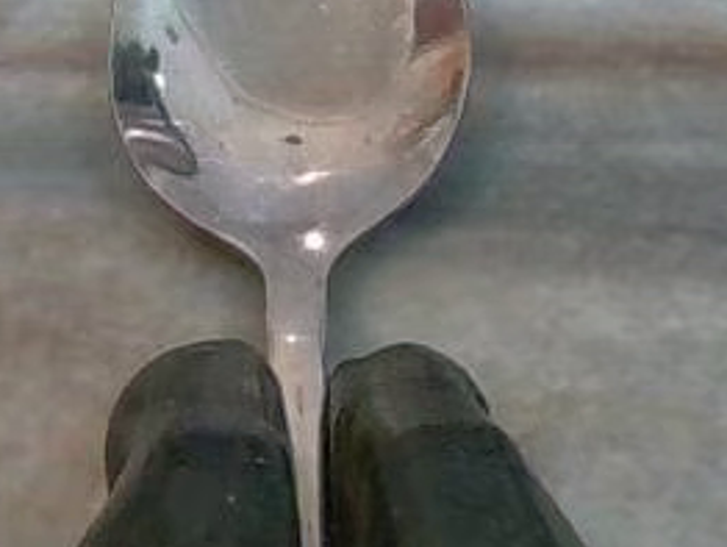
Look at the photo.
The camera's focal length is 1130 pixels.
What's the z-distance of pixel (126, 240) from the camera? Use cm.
11.7 centimetres.

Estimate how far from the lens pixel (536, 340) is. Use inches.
4.2 inches.

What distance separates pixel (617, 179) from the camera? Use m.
0.121 metres.

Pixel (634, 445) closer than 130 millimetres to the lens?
Yep.

